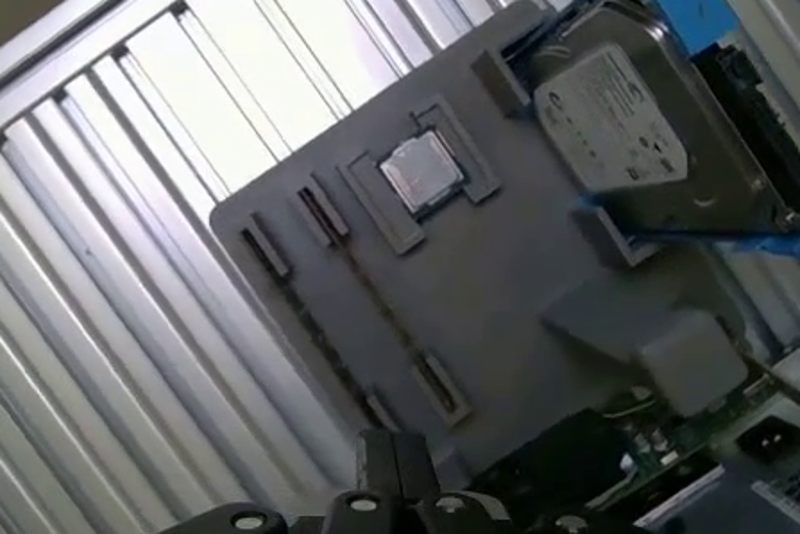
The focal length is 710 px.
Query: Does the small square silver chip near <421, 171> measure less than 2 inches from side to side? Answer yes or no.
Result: yes
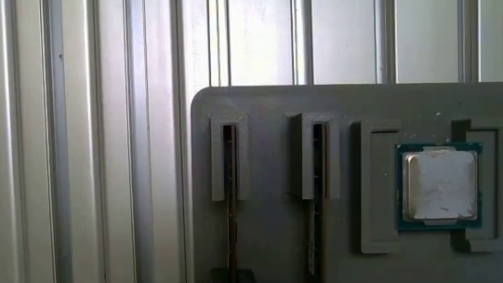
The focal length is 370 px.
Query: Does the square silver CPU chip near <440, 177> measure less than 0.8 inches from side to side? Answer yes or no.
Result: no
